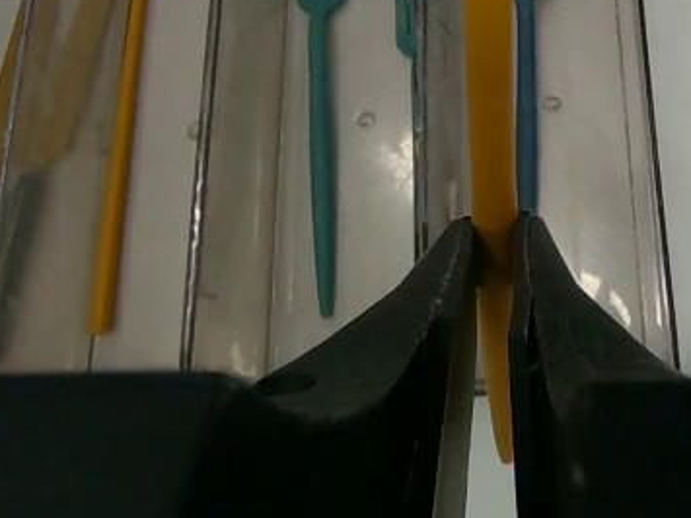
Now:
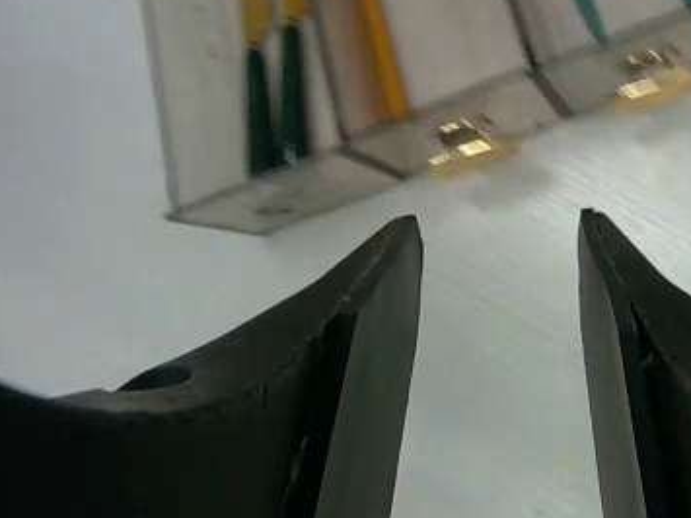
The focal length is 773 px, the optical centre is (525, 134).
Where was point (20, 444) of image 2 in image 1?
on the gripper
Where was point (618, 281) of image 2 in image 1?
on the gripper
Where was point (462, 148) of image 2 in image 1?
hidden
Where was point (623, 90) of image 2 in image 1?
hidden
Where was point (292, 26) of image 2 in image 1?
[30, 173]
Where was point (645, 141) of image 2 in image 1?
hidden
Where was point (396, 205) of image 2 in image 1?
hidden
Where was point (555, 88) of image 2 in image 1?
hidden
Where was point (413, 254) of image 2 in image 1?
on the gripper
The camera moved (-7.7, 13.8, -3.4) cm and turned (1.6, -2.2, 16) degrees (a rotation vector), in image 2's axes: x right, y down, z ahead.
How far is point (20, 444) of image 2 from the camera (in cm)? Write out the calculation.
In image 1: it moves with the camera, so can't triangulate
Depth by eye: about 3.8 cm
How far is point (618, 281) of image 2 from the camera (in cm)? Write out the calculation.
In image 1: it moves with the camera, so can't triangulate
Depth by eye: about 10.5 cm
